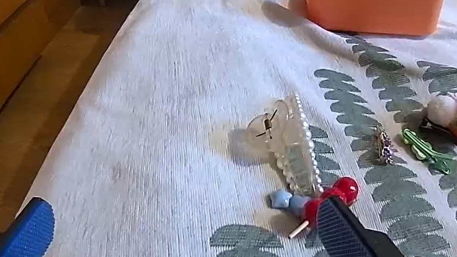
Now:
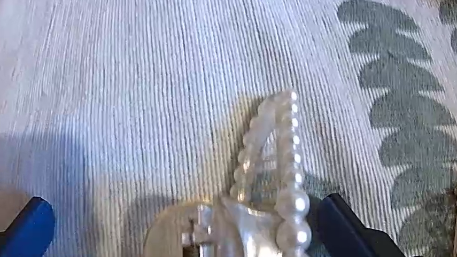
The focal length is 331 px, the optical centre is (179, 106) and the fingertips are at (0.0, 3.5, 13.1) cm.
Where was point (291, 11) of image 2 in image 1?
[293, 71]
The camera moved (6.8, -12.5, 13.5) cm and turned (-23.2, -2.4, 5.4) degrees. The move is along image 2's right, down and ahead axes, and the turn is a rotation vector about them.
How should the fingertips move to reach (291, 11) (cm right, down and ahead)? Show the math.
Same point in image 1: (293, 71)
Lens distortion: significant, but it mostly cancels in the depth
With the camera's turn undone = (293, 71) rotated by (23.2, 2.4, -5.4) degrees = (316, -95)
Disparity in y = -95 − 11 = -106 px
Pixels from centre = -95 − 106 = -201 px
Depth = (focal length × move down − pixels from centre × move ahead) ÷ disparity = (331 × (-12.5) − (-201) × 13.5) ÷ (-106) = (-4137.5 − (-2713.5)) ÷ (-106) = -1424 ÷ (-106) = 13.4 cm
Right of the camera ≈ 4.9 cm
Down from the camera ≈ -4.2 cm
Offset = (right, down, depth) − fingertips = (4.9, -4.2, 13.4) − (0.0, 3.5, 13.1) = (4.9, -7.7, 0.3) cm
Would closing now pinch that exact spot? no
